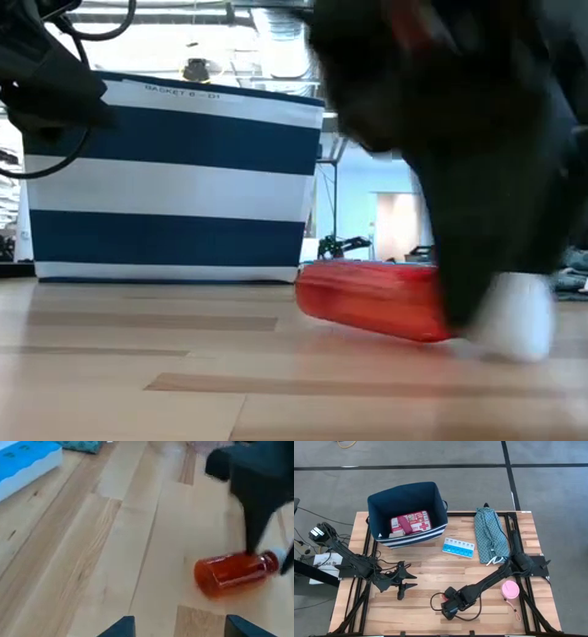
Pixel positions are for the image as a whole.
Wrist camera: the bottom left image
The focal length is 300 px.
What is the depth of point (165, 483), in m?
0.434
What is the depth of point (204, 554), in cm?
34.4
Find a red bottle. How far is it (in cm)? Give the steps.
Position in the image: (236, 572)
Endpoints: (236, 552), (242, 588)
Apparent size = √((242 − 236)² + (588 − 552)²) = 36 px
Actual size ≈ 3.9 cm
Distance = focal length × actual size ÷ apparent size = 300 × 3.9 ÷ 36 = 32.5 cm
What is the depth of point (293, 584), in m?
0.337
